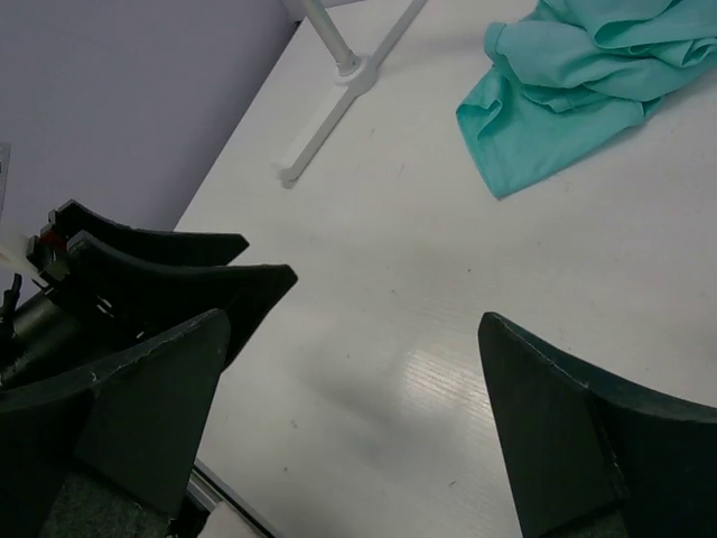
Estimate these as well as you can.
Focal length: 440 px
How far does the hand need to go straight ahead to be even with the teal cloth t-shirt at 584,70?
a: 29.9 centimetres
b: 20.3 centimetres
a
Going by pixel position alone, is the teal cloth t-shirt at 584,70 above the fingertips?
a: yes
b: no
a
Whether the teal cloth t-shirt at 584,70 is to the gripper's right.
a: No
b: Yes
b
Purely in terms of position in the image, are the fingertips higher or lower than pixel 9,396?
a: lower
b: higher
b
